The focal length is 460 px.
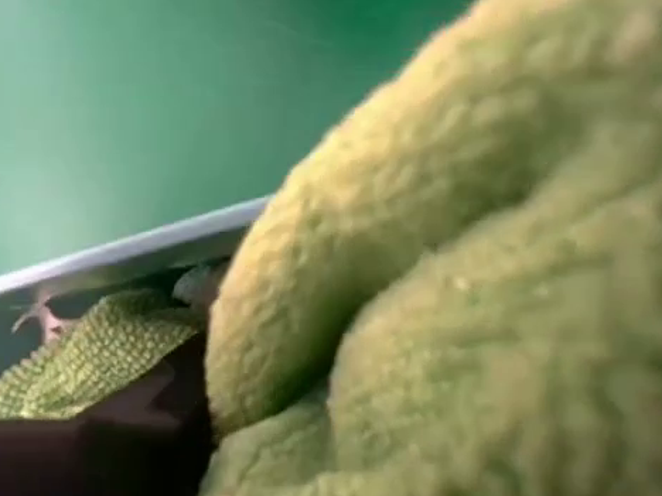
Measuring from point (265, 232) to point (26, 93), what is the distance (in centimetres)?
18.9

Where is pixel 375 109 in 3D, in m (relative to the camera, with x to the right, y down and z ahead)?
(0.005, -0.018, 0.059)

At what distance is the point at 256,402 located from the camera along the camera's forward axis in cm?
6.4

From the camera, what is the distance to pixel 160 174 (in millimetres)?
184

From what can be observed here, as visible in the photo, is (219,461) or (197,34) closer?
(219,461)

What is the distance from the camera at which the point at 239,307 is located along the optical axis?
0.207 ft

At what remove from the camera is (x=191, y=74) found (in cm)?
17.5

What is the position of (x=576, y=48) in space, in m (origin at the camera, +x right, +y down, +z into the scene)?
(0.024, -0.020, 0.048)

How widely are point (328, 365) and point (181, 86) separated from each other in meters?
0.150

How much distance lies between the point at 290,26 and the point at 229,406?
5.72 inches

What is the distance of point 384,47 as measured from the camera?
0.533 feet

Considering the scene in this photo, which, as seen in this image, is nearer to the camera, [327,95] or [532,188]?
[532,188]

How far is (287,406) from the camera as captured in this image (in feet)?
0.214

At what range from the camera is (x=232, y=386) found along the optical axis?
6.5 cm

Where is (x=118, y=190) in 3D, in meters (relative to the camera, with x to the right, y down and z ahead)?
(-0.091, -0.025, 0.188)

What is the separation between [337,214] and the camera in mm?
57

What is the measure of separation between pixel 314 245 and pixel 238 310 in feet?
0.049

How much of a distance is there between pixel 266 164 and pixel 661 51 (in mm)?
142

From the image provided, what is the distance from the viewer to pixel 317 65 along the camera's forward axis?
0.167 metres

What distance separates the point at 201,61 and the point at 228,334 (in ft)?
0.469
